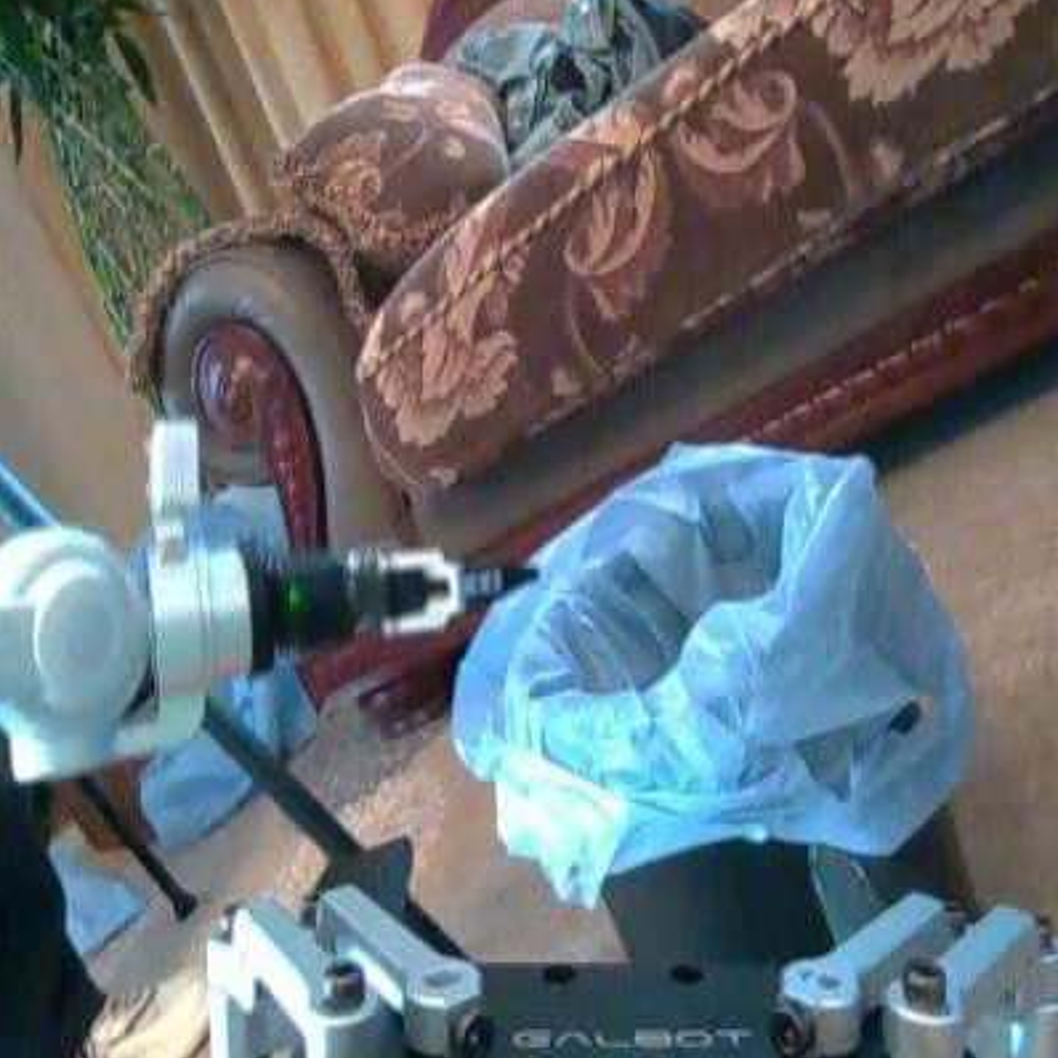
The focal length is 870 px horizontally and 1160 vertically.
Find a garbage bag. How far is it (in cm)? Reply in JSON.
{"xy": [729, 655], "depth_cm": 42.1}
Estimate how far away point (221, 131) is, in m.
2.605
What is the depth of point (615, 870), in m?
0.468
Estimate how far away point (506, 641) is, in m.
0.580
